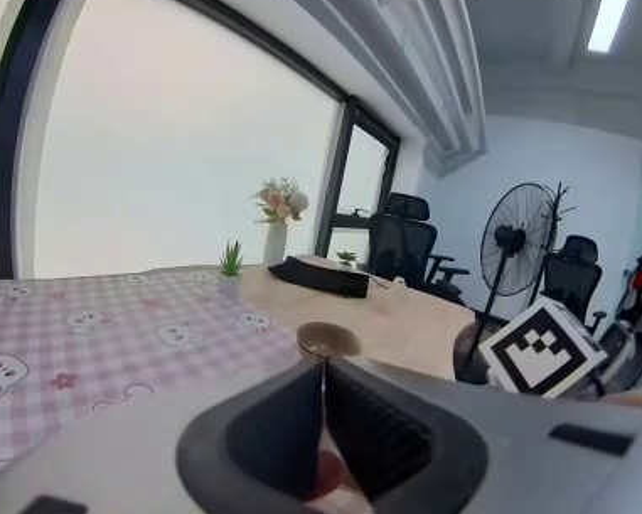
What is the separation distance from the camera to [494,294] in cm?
166.8

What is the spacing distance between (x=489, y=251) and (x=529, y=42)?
106.75 inches

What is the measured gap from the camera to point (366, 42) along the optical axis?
1.135 metres

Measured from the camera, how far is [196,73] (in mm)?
854

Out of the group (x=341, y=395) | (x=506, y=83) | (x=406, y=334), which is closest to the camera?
(x=341, y=395)

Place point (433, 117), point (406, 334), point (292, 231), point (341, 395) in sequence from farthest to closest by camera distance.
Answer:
1. point (433, 117)
2. point (292, 231)
3. point (406, 334)
4. point (341, 395)

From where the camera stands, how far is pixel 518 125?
95.37 inches

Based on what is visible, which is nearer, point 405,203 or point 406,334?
point 406,334

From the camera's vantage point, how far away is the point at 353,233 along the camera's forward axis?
7.392 feet

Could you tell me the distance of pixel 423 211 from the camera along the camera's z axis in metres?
1.819

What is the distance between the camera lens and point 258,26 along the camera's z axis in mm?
905

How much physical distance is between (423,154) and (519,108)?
170.6cm

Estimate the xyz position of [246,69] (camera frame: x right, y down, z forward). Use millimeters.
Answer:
(-369, -910, 1025)

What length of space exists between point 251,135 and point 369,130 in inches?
44.97

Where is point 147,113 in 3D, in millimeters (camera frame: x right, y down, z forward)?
(-673, -537, 773)

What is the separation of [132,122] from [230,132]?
1.476 ft

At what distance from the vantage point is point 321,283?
2.788 feet

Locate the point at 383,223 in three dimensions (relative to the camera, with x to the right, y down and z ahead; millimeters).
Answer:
(466, -248, 1851)

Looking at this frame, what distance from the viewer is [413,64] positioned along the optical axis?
133.1 centimetres

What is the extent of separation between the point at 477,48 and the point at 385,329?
12.210 ft

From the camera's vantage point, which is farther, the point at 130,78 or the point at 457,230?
the point at 457,230

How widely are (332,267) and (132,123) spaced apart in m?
0.991

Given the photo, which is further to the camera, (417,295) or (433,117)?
(433,117)
